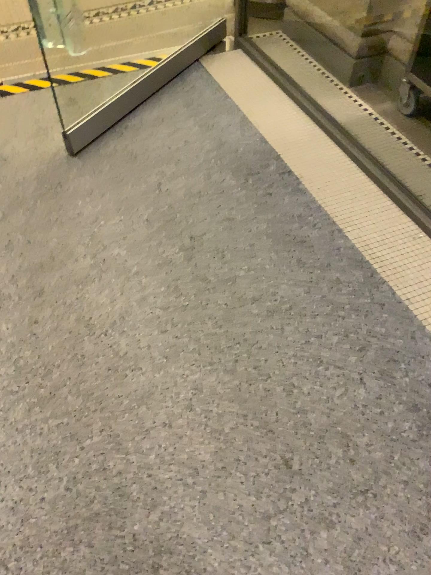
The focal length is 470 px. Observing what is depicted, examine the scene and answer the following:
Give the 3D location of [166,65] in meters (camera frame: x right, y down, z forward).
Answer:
(-0.25, -1.12, 2.45)

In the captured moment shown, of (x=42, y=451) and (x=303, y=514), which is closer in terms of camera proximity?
(x=303, y=514)

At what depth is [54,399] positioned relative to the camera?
1.32 metres

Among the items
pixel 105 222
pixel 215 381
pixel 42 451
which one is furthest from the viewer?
pixel 105 222

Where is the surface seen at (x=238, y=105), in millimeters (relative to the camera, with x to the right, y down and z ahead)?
(114, -855, 2309)

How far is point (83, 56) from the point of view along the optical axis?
8.73 feet

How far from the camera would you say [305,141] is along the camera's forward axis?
2.12m

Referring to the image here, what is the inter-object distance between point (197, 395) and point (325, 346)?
1.36ft

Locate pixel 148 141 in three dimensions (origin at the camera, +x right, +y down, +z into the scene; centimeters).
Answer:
(-30, -62, 212)

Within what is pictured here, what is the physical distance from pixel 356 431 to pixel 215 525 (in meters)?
0.44

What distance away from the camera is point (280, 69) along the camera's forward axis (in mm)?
2561

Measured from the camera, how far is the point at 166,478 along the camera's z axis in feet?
3.89

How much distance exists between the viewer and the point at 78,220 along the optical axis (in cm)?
179

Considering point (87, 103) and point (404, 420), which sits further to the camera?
point (87, 103)

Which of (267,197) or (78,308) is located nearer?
(78,308)

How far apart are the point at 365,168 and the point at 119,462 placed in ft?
4.85

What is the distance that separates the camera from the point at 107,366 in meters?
1.39

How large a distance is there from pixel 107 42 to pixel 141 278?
1.88 metres

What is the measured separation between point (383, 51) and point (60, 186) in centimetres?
170

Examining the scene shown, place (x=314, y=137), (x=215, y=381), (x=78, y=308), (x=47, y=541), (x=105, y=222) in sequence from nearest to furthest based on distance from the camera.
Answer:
(x=47, y=541)
(x=215, y=381)
(x=78, y=308)
(x=105, y=222)
(x=314, y=137)

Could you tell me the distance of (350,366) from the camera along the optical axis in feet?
4.55

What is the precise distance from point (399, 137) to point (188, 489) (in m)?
1.81

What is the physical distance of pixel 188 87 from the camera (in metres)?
2.42
